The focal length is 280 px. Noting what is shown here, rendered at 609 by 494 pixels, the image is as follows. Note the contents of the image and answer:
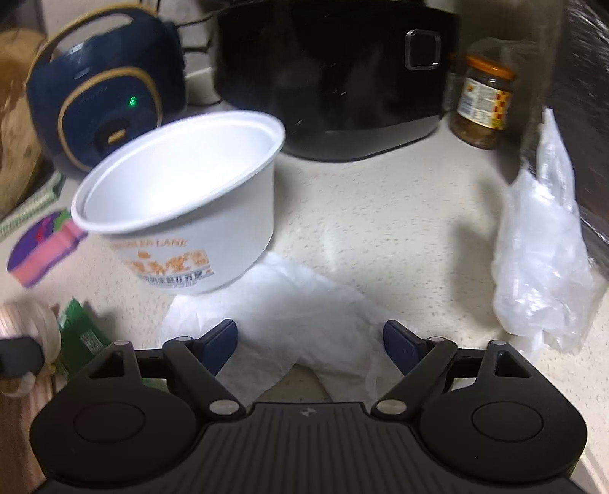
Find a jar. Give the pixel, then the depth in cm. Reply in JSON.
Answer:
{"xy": [483, 103], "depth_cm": 25.7}

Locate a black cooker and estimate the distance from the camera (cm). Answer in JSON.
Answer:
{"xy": [331, 76], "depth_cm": 20.1}

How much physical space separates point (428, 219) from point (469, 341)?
0.110 meters

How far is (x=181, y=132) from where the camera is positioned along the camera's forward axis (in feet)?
0.660

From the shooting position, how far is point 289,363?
0.524ft

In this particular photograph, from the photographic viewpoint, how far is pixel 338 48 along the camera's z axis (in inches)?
7.09

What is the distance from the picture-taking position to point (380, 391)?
0.474 ft

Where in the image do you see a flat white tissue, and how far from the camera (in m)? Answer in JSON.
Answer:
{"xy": [289, 315], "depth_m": 0.180}

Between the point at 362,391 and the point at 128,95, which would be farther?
the point at 128,95

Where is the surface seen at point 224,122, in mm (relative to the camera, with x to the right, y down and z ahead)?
(-65, -106, 197)

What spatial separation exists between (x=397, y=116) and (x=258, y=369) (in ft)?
0.815

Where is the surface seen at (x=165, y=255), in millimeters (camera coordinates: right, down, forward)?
(-75, -2, 136)

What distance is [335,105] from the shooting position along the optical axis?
0.726 ft

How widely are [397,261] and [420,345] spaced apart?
0.109 metres

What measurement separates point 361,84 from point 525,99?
0.230 metres

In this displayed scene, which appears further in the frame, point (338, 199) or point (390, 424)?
point (338, 199)

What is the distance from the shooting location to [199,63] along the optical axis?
41.1cm

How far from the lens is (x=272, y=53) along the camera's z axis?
19.9cm

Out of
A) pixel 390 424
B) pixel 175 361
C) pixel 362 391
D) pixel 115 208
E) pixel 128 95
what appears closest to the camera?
pixel 390 424

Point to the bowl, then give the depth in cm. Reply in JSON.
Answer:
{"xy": [183, 213], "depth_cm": 11.3}

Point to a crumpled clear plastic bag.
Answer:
(541, 274)

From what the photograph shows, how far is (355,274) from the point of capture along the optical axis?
19.6 cm
